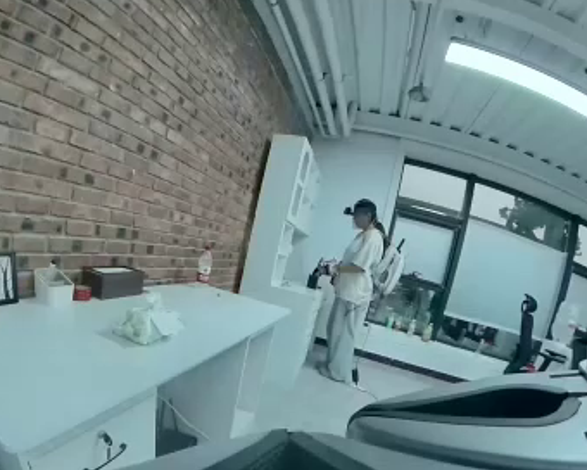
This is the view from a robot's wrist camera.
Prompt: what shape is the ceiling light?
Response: It's a long, narrow strip that looks slightly curved in this view.

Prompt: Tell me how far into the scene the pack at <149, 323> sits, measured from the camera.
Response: roughly 0.526m

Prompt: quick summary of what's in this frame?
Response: A room with a brick wall, a white desk with a few items on it, and a person in a cap standing by white shelving near large windows.

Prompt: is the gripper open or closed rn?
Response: I can't tell, since the dark parts at the bottom edge don't clearly show the jaw state.

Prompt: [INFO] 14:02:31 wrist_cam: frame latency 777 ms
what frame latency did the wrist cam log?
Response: 777 ms

